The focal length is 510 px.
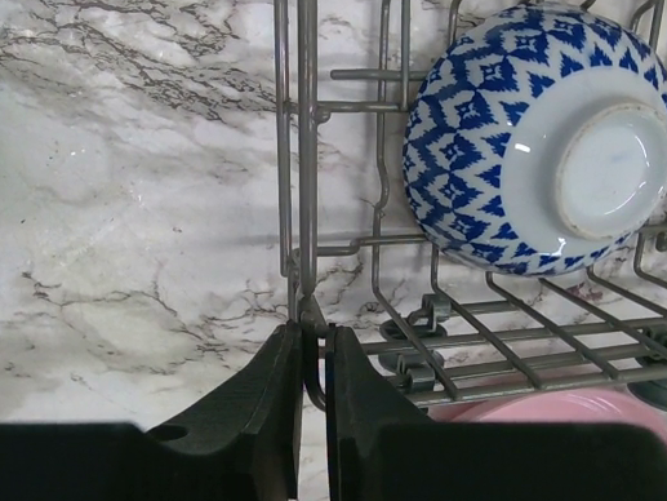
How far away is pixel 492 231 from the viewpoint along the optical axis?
7.56 inches

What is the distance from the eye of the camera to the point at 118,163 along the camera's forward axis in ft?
0.69

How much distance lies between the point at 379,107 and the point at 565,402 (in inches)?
8.20

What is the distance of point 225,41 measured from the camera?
0.20m

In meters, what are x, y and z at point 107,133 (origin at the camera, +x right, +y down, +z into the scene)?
(-0.091, -0.047, 0.206)

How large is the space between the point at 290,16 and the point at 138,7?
0.06m

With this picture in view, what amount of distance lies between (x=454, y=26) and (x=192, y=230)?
142 millimetres

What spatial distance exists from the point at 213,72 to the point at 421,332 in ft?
0.44

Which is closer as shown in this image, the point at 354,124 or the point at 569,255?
the point at 569,255

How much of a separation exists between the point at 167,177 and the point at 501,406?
0.22 meters

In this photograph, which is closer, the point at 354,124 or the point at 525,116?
the point at 525,116

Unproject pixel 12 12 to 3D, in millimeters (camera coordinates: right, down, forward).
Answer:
(-117, -87, 188)

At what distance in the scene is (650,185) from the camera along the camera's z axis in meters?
0.18

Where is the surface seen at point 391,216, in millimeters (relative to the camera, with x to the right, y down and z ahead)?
(27, -16, 240)

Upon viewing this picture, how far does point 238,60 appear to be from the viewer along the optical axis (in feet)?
0.68

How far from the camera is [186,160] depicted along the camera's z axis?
215mm

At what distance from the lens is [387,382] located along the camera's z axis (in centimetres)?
9.6

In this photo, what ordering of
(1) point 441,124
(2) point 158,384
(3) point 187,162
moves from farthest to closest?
1. (2) point 158,384
2. (3) point 187,162
3. (1) point 441,124

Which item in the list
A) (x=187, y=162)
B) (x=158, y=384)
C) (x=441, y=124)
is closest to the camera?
(x=441, y=124)

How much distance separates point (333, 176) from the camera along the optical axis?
0.750 feet

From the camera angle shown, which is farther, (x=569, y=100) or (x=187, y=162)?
(x=187, y=162)

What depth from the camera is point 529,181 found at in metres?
0.18

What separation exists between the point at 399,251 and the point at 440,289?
3.0cm
